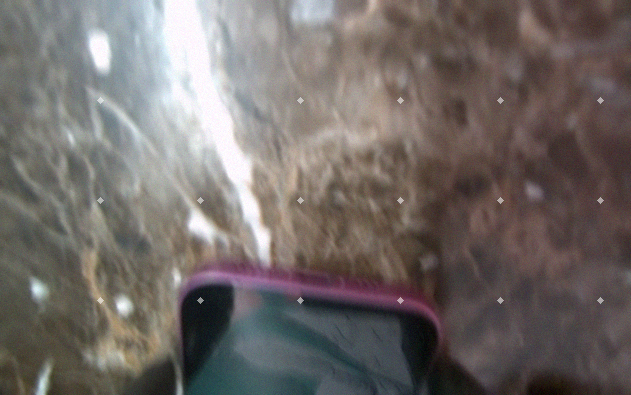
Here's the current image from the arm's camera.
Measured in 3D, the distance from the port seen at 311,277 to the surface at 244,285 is 1.8 centimeters.
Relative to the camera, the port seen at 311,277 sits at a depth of 8.0 centimeters.
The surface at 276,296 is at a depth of 7.8 centimeters.
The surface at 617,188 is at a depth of 7.0 centimeters.
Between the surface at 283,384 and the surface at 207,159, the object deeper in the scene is the surface at 283,384.
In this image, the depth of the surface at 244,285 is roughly 7.7 centimeters.
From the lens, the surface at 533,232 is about 7.5 centimeters away.
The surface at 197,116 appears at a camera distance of 6.5 centimeters.
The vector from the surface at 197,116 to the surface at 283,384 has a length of 7.5 centimeters.
